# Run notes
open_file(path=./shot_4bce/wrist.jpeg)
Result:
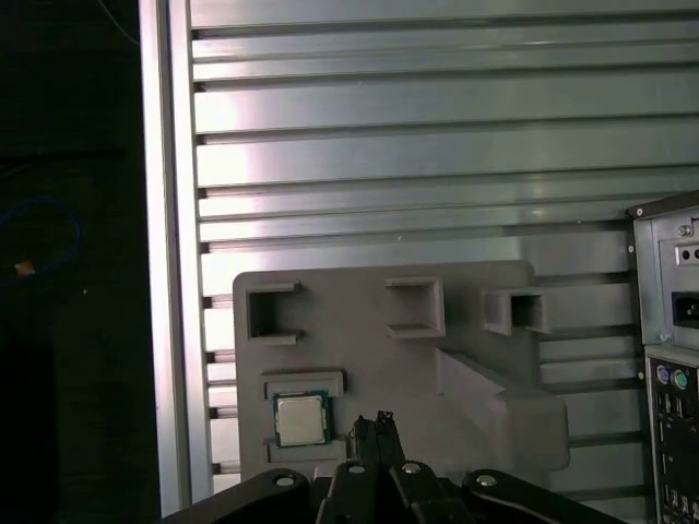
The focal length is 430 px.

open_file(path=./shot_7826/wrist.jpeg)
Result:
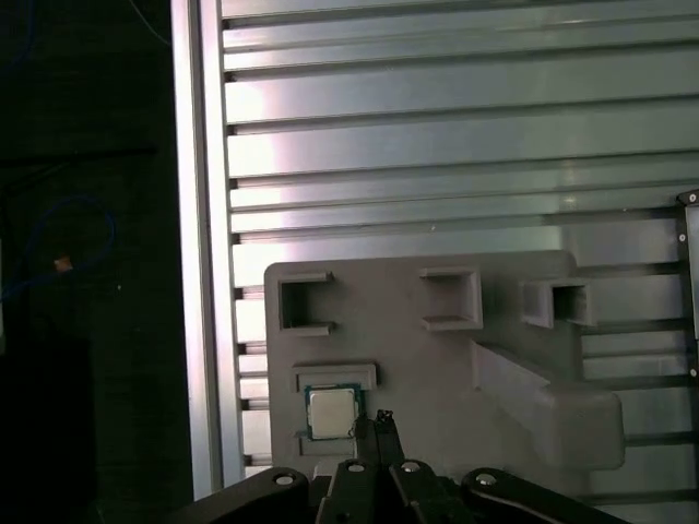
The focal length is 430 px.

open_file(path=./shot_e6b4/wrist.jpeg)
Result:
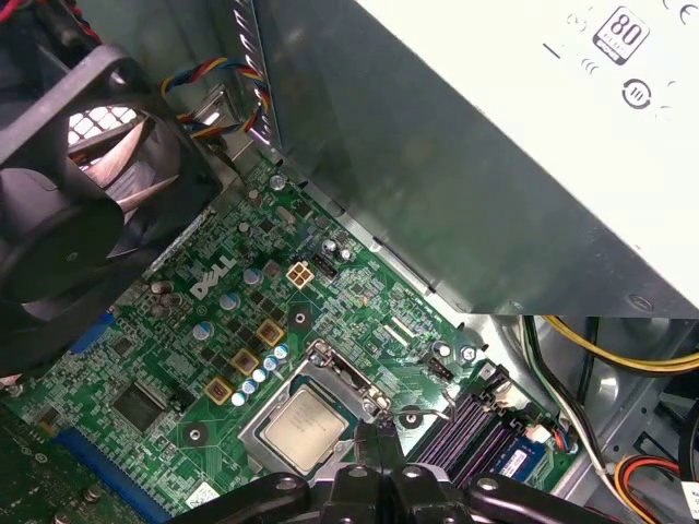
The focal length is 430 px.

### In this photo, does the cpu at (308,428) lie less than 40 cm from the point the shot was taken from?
Yes

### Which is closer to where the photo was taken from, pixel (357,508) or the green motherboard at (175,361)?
Pixel (357,508)

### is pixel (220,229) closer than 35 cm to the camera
Yes

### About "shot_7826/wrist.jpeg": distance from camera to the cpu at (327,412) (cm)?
28.7 cm

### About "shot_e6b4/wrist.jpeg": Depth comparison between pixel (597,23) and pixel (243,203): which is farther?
Pixel (243,203)

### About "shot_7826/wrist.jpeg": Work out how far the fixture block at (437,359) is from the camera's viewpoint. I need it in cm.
29.9 cm

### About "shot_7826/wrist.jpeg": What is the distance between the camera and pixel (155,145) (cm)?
117.7 cm

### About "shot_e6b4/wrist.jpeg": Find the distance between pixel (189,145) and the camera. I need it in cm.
13.7 cm

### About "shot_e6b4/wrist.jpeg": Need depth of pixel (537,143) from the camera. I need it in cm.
8.7 cm

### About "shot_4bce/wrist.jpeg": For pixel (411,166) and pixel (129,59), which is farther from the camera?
Pixel (129,59)

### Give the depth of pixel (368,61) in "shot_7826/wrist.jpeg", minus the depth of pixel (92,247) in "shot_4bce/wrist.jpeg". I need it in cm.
-82.8 cm

